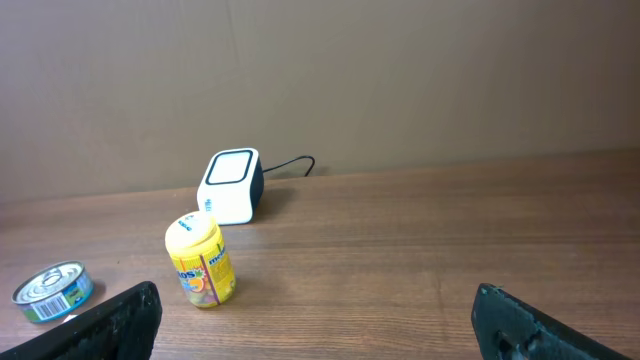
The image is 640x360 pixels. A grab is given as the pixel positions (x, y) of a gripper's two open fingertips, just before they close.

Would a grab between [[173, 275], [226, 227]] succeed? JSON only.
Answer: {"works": true}

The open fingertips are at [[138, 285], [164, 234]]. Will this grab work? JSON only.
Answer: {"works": false, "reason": "misses"}

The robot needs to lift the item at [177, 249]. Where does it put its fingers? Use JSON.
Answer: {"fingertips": [[160, 262], [231, 234]]}

